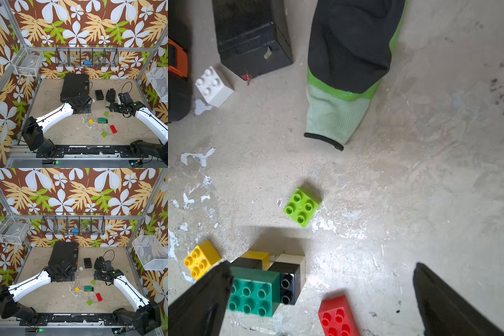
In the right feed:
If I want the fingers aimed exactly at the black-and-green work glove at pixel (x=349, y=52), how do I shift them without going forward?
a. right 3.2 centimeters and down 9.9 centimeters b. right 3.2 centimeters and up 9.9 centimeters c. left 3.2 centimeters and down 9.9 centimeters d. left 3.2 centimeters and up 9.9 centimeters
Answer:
b
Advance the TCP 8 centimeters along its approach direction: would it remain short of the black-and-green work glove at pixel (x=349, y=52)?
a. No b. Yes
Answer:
b
